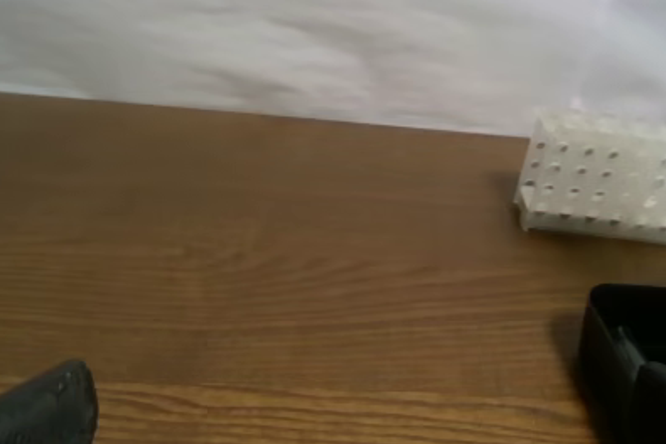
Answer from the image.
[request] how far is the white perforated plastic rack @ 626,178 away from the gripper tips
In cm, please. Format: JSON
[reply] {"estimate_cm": 44.0}
